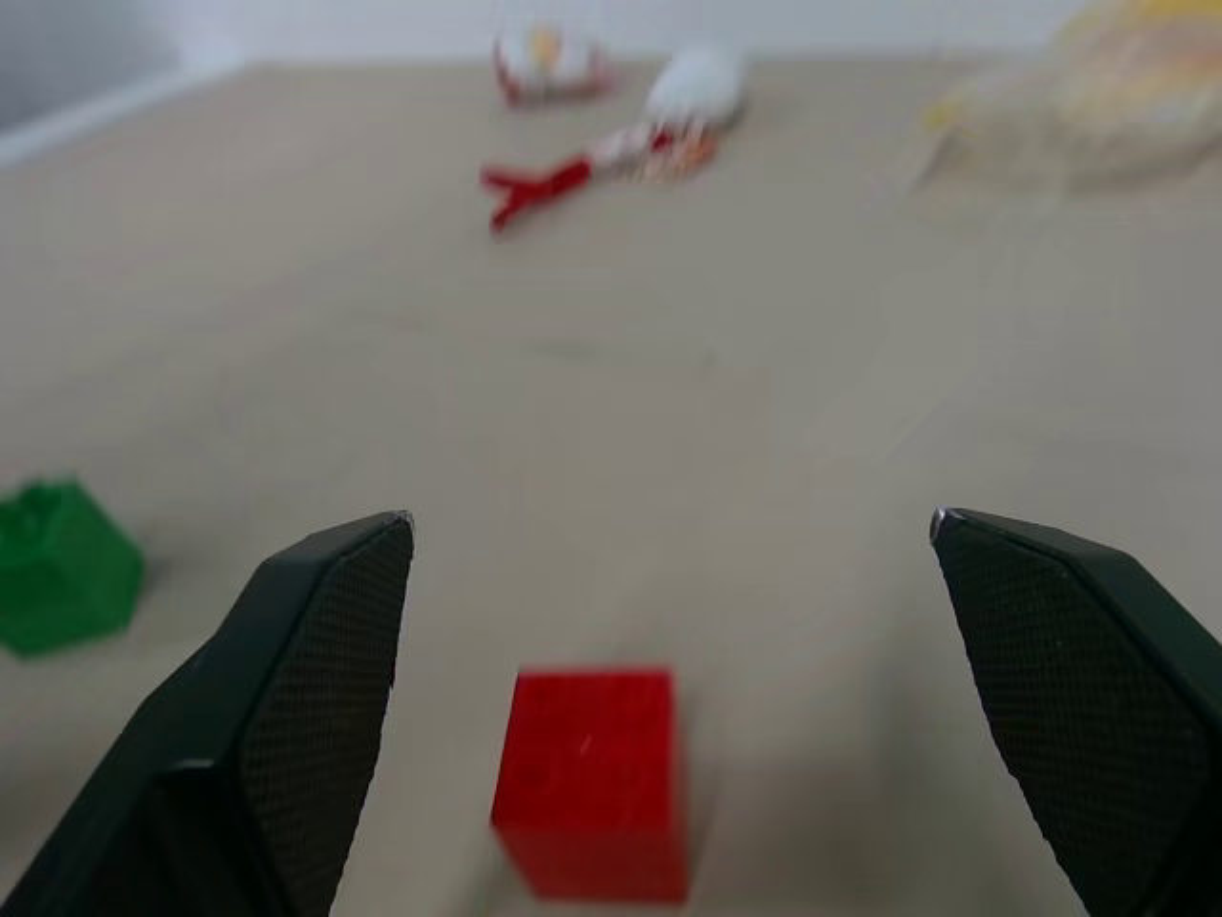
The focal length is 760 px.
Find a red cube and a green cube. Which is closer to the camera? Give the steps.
Red cube: pixel (587, 807), depth ≈ 11.9 cm
Green cube: pixel (69, 568), depth ≈ 20.5 cm
Comparison: 11.9 < 20.5
Closer to the camera: red cube
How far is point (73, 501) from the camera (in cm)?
21.3
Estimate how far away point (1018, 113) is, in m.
0.34
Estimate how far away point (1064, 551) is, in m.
0.08
